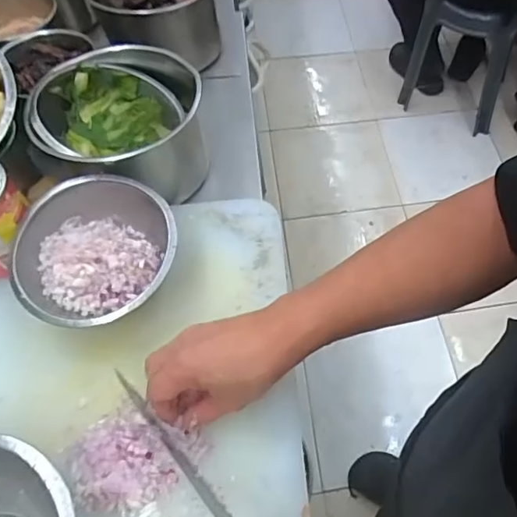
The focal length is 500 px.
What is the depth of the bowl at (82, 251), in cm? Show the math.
Edges: (11, 251), (176, 251)
Real span ≈ 15.7 cm
Apparent span = 176 − 11 = 165 px
Depth = focal length × real span / apparent span = 500 × 15.7 / 165 = 47.6 cm
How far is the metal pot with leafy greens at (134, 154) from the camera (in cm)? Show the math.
Edges: (23, 124), (200, 124)
Real span ≈ 19.9 cm
Apparent span = 200 − 23 = 177 px
Depth = focal length × real span / apparent span = 500 × 19.9 / 177 = 56.2 cm
